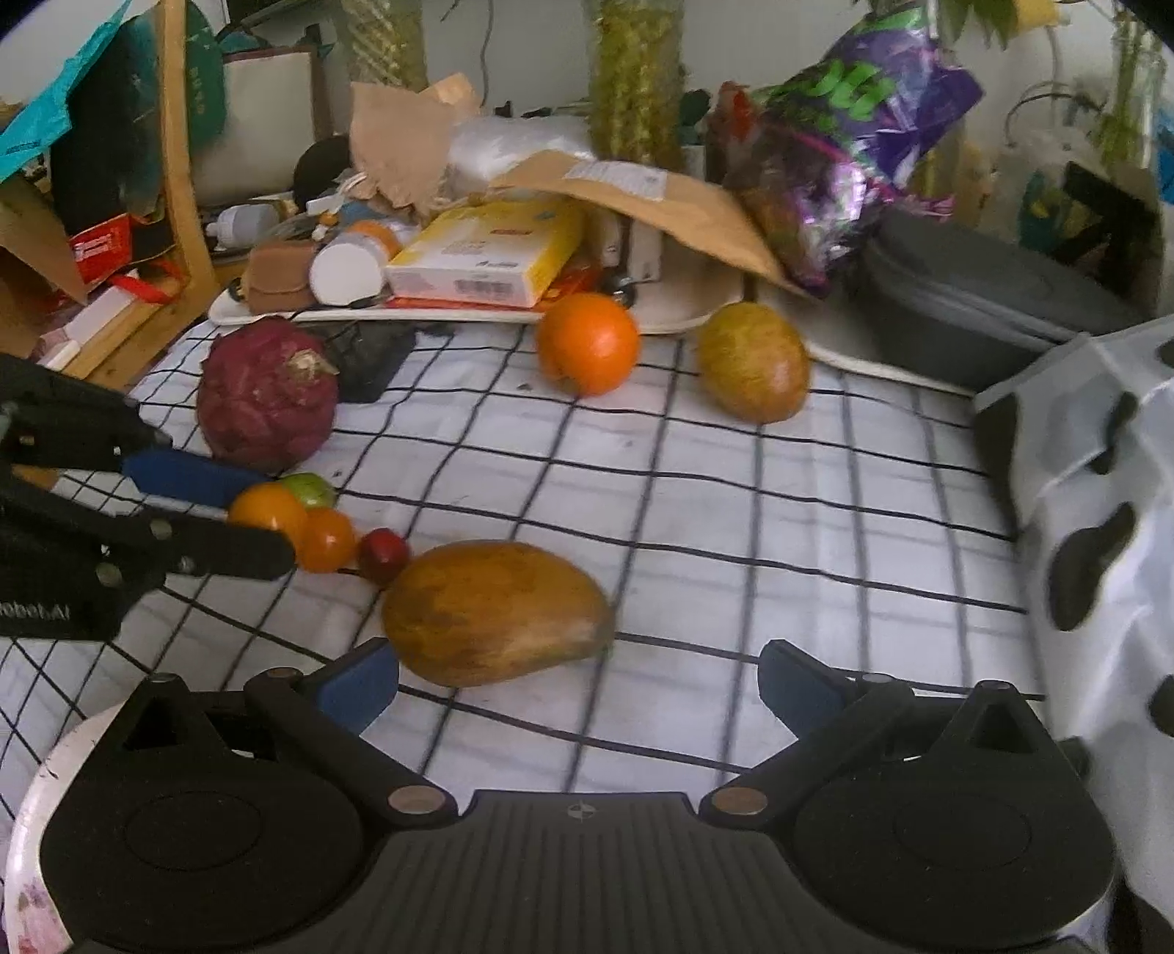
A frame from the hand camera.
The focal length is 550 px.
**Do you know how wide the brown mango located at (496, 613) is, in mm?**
46 millimetres.

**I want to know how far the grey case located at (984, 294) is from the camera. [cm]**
20.5 centimetres.

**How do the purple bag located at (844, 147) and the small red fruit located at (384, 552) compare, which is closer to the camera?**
The small red fruit.

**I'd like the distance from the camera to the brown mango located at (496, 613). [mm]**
164 millimetres.

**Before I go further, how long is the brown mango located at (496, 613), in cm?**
7.3 centimetres.

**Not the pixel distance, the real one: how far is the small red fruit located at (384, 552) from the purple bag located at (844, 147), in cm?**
33.1 centimetres.

